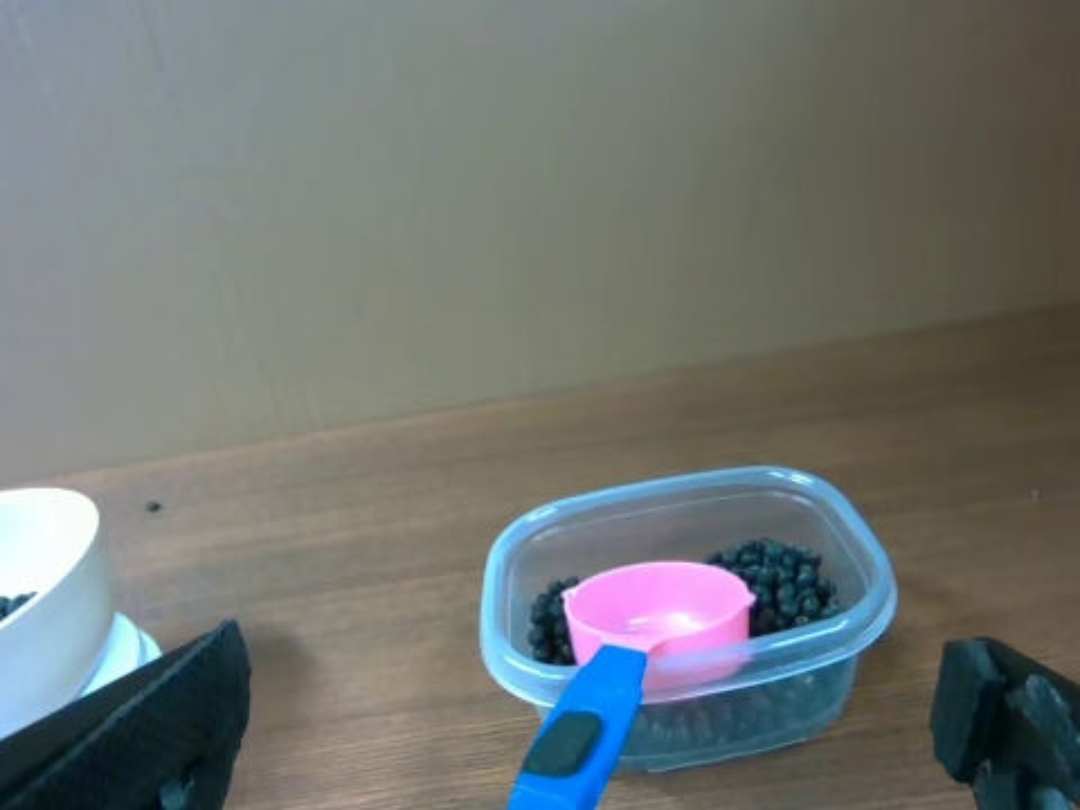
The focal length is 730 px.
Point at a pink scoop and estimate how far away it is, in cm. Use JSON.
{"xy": [660, 608], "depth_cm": 30.7}
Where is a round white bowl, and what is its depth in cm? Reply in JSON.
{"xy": [5, 543], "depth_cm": 38.1}
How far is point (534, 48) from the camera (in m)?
0.53
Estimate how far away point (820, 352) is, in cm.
64.3
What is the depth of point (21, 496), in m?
0.38
